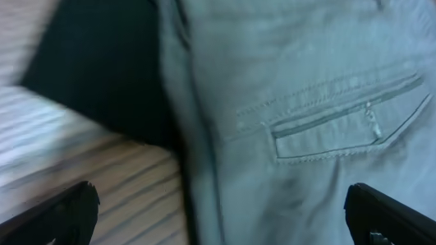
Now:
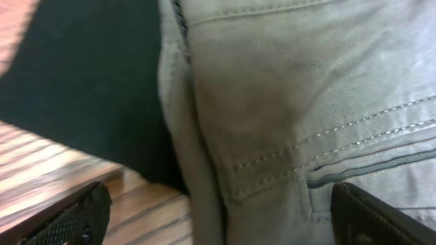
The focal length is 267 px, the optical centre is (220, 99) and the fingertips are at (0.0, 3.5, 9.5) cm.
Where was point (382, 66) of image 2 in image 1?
[311, 55]
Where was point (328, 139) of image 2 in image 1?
[283, 103]
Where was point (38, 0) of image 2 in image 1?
[60, 0]
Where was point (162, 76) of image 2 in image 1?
[163, 60]
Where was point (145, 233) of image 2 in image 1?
[144, 188]
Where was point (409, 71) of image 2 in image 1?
[326, 60]
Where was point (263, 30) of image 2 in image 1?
[237, 28]
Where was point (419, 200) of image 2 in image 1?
[338, 143]
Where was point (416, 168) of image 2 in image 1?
[335, 123]
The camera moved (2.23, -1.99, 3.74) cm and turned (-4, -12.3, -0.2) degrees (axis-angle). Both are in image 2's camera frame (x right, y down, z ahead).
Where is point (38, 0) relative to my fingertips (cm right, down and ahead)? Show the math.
Match in image 1: (60, 0)
Lens distortion: small
Without the rotation = (60, 0) rotated by (4, 12.3, 0.2) degrees = (127, -11)
Disparity in x = 127 − 38 = 89 px
Pixels from centre = 127 − 220 = -93 px
Depth = (focal length × move right − pixels from centre × move ahead) ÷ disparity = (267 × 2.23 − (-93) × 3.74) ÷ 89 = (595.41 − (-347.82)) ÷ 89 = 943.23 ÷ 89 = 10.6 cm
Right of the camera = (x − centre x) × depth ÷ focal length = (38 − 220) × 10.6 ÷ 267 = -7.2 cm
Down from the camera = (y − centre y) × depth ÷ focal length = (0 − 99) × 10.6 ÷ 267 = -3.9 cm
From the fingertips = (right, down, depth) − fingertips = (-7.2, -3.9, 10.6) − (0.0, 3.5, 9.5) = (-7.2, -7.4, 1.1) cm
If I closed now, would that point be between the fingertips? no
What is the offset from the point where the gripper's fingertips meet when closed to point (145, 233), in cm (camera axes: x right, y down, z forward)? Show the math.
Match in image 1: (144, 188)
Lens distortion: small
Without the rotation = (144, 188) rotated by (4, 12.3, 0.2) degrees = (204, 165)
Disparity in y = 165 − 233 = -68 px
Pixels from centre = 165 − 99 = 66 px
Depth = (focal length × move down − pixels from centre × move ahead) ÷ disparity = (267 × (-1.99) − 66 × 3.74) ÷ (-68) = (-531.33 − 246.84) ÷ (-68) = -778.17 ÷ (-68) = 11.4 cm
Right of the camera = (x − centre x) × depth ÷ focal length = (145 − 220) × 11.4 ÷ 267 = -3.2 cm
Down from the camera = (y − centre y) × depth ÷ focal length = (233 − 99) × 11.4 ÷ 267 = 5.7 cm
From the fingertips = (right, down, depth) − fingertips = (-3.2, 5.7, 11.4) − (0.0, 3.5, 9.5) = (-3.2, 2.2, 1.9) cm
If I closed now, would that point be between the fingertips? no
